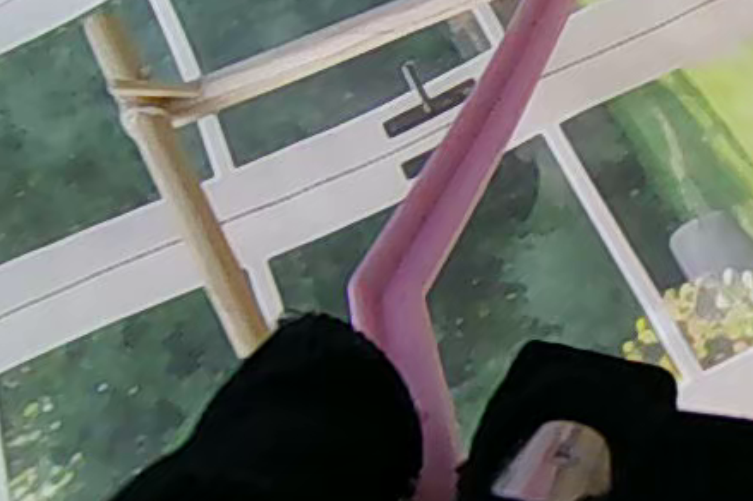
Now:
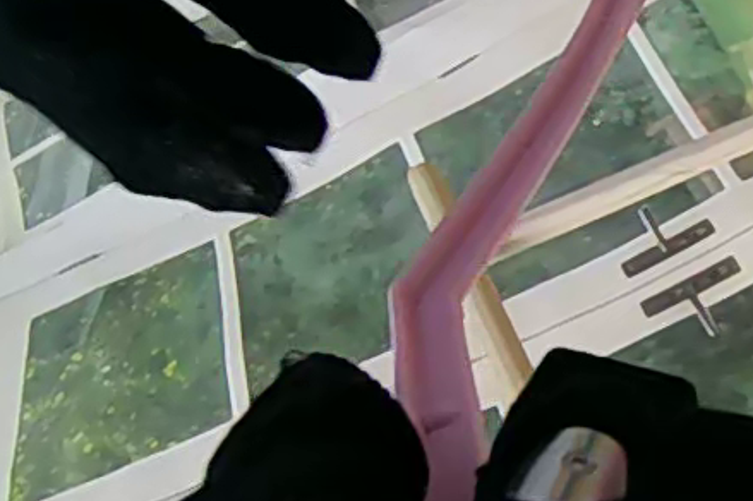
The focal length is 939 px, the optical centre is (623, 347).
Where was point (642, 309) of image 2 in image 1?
[402, 171]
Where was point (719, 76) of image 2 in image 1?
out of view
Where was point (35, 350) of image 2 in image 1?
out of view
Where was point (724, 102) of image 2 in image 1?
out of view
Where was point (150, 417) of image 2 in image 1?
out of view
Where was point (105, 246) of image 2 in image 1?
out of view
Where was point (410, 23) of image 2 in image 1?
out of view
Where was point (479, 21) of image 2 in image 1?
out of view
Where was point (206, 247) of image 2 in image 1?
out of view
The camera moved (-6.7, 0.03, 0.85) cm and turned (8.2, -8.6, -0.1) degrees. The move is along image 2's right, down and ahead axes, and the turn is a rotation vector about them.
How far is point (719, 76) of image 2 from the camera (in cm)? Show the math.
Match in image 1: out of view, so can't triangulate
Estimated depth ≈ 79.4 cm
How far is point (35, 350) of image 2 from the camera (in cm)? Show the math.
Match in image 1: out of view, so can't triangulate
Estimated depth ≈ 78.1 cm
